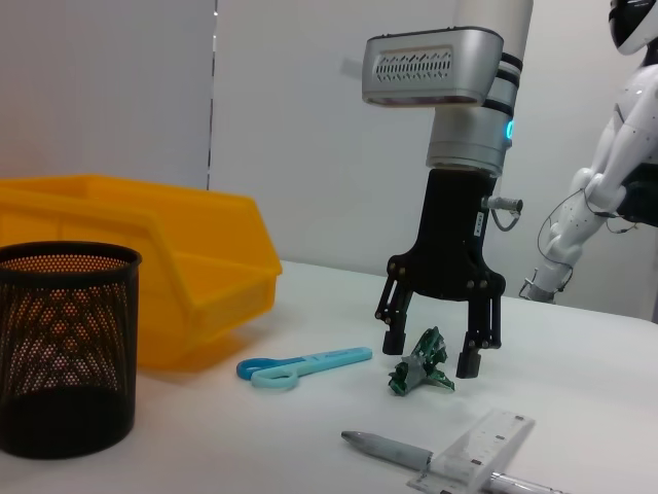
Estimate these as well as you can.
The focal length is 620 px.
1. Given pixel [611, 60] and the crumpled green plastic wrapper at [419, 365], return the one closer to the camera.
the crumpled green plastic wrapper at [419, 365]
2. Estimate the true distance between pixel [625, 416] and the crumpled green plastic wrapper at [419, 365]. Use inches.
about 6.0 inches
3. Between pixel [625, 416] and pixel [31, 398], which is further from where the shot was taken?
pixel [625, 416]
